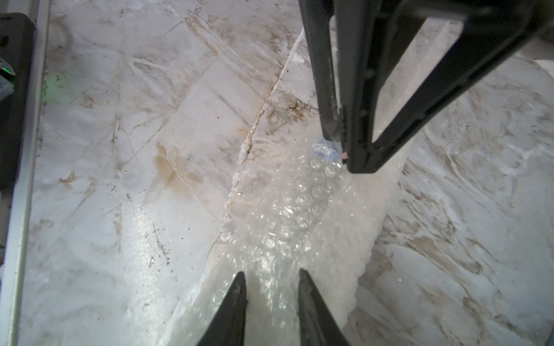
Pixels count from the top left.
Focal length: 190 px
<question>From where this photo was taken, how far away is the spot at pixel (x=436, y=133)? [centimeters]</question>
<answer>23.9 cm from the camera.</answer>
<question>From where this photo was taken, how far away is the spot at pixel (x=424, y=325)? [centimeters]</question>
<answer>15.5 cm from the camera.</answer>
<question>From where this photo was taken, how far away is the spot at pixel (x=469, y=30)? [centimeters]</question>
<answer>6.5 cm from the camera.</answer>
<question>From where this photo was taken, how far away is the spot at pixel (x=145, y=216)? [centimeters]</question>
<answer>15.9 cm from the camera.</answer>
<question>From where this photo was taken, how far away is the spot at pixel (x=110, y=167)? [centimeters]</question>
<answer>17.1 cm from the camera.</answer>
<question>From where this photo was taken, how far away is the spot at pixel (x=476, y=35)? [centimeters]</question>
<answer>6.3 cm from the camera.</answer>
